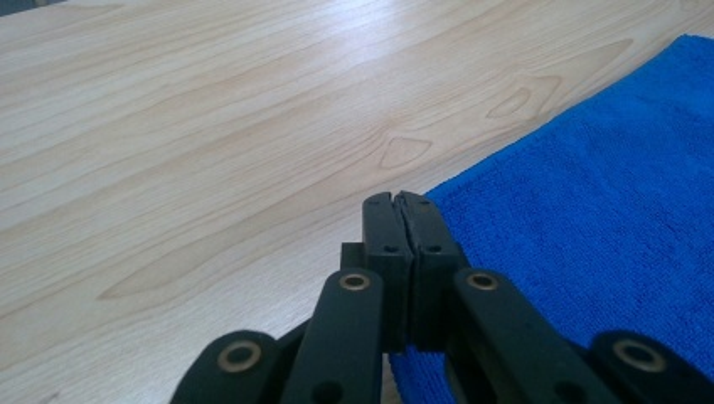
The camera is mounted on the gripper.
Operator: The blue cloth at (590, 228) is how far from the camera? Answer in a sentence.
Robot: The distance between the lens and the blue cloth at (590, 228) is 16.6 cm.
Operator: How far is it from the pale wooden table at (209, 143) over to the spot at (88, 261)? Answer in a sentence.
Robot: The distance from the pale wooden table at (209, 143) to the spot at (88, 261) is 7.0 cm.
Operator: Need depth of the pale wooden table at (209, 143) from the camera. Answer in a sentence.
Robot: The range from the camera to the pale wooden table at (209, 143) is 17.3 cm.
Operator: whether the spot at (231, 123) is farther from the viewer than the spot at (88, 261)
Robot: yes
